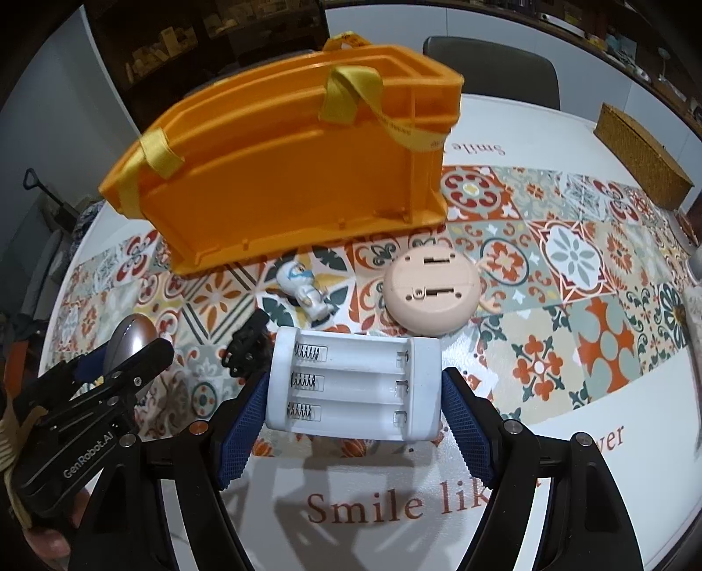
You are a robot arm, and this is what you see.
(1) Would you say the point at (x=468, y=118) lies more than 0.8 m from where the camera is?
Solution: No
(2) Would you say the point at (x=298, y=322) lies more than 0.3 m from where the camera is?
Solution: No
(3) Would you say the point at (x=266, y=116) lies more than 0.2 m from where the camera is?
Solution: No
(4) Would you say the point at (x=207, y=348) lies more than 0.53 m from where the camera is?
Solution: No
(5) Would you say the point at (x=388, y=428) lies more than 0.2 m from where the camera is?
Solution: No
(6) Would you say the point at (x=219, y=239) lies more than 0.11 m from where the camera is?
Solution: Yes
